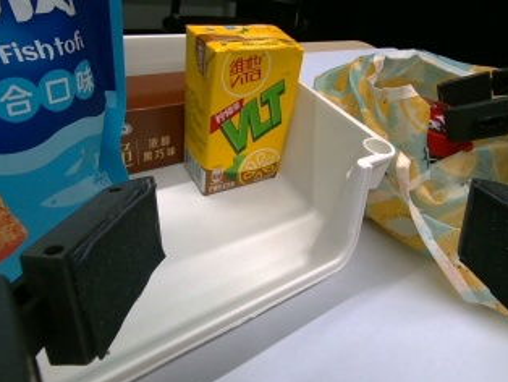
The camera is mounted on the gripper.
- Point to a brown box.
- (x=154, y=122)
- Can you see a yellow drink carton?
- yes
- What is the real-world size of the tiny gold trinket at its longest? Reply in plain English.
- This photo doesn't show any tiny gold trinket.
